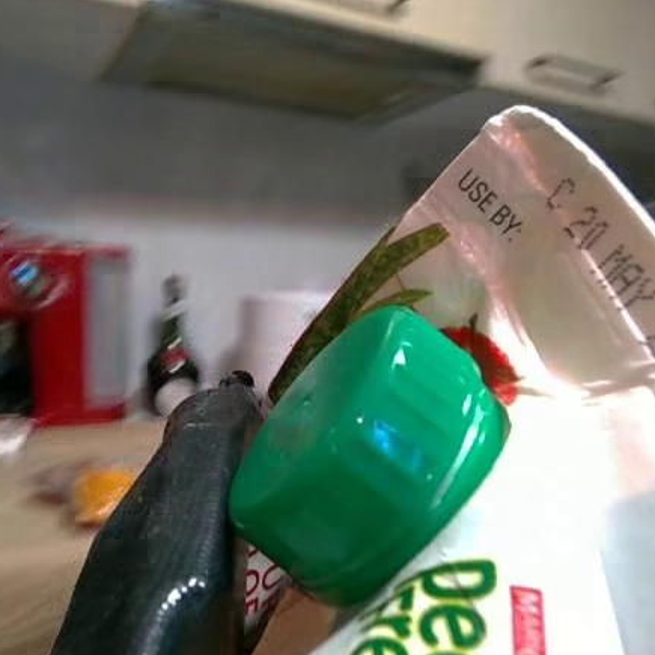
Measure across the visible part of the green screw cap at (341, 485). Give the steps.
Physical size ≈ 3.0 cm
Opposite edges: (278, 562), (457, 348)
Size in the image = √((457 − 278)² + (562 − 348)²) = 279 px
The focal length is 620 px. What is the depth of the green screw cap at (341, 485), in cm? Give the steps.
Depth = focal length × physical size / size in the image = 620 × 3.0 / 279 = 6.7 cm
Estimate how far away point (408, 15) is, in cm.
87.4
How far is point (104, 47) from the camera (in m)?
0.86
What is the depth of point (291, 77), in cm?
97.1
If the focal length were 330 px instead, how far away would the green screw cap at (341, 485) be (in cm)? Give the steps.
Depth = focal length × physical size / size in the image = 330 × 3.0 / 279 = 3.5 cm
